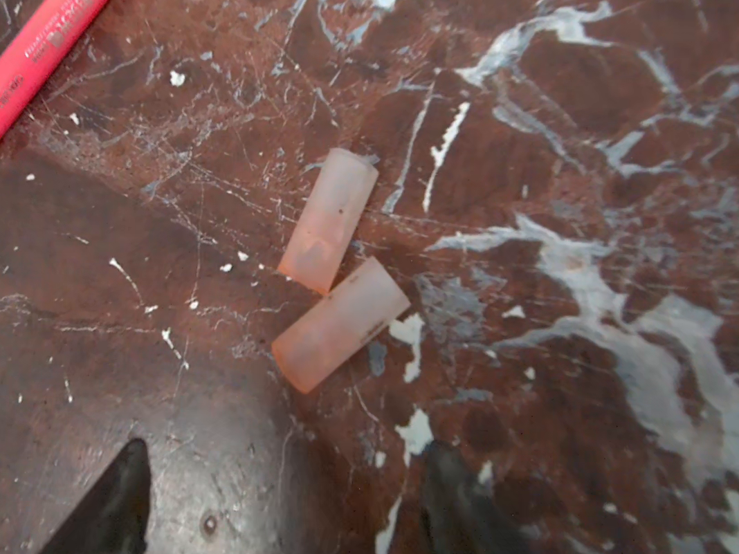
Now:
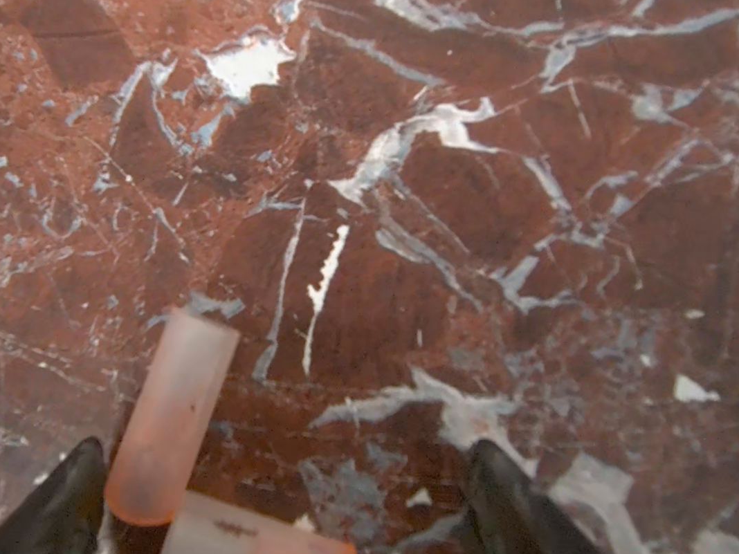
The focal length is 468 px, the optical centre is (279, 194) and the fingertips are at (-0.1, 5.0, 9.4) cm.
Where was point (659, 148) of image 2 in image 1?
out of view
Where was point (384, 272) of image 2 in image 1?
[497, 139]
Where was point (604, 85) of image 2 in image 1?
out of view
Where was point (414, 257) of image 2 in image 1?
[525, 128]
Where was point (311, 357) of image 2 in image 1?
[430, 200]
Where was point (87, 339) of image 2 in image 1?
[261, 177]
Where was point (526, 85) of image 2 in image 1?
out of view
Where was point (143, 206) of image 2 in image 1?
[306, 86]
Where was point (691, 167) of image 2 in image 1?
out of view
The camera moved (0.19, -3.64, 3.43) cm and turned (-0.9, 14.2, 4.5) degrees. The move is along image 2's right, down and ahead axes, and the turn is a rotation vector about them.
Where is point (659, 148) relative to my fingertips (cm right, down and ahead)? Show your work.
In image 1: out of view, so can't triangulate
Depth by eye ≈ 10.9 cm
Right of the camera = (x - centre x) × depth / focal length = (659 - 279) × 10.9 / 468 = 8.9 cm
Down from the camera = (y - centre y) × depth / focal length = (148 - 194) × 10.9 / 468 = -1.1 cm
From the fingertips = (right, down, depth) - fingertips = (8.9, -1.1, 10.9) - (-0.1, 5.0, 9.4) = (9.0, -6.1, 1.5) cm
Would closing now pinch that exact spot? no
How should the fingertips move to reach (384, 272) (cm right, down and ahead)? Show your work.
In image 1: (497, 139)
Lens distortion: small
Without the rotation = (497, 139) rotated by (0.9, -14.2, -4.5) degrees = (364, 125)
Disparity in y = 125 - 272 = -147 px
Pixels from centre = 125 - 194 = -69 px
Depth = (focal length × move down - pixels from centre × move ahead) / disparity = (468 × (-3.64) - (-69) × 3.43) / (-147) = (-1703.52 - (-236.67)) / (-147) = -1466.85 / (-147) = 10.0 cm
Right of the camera = (x - centre x) × depth / focal length = (384 - 279) × 10.0 / 468 = 2.2 cm
Down from the camera = (y - centre y) × depth / focal length = (272 - 194) × 10.0 / 468 = 1.7 cm
From the fingertips = (right, down, depth) - fingertips = (2.2, 1.7, 10.0) - (-0.1, 5.0, 9.4) = (2.3, -3.3, 0.6) cm
Would closing now pinch that exact spot? no
